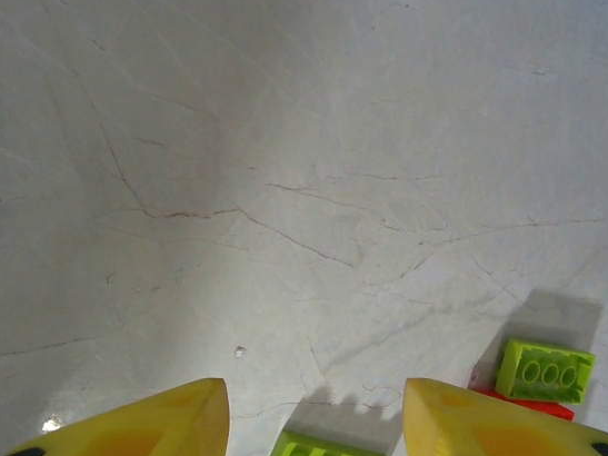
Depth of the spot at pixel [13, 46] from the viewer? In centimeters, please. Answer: 14.4
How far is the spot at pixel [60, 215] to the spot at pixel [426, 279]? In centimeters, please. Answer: 16.3
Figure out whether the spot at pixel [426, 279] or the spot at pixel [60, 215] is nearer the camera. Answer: spot at pixel [60, 215]
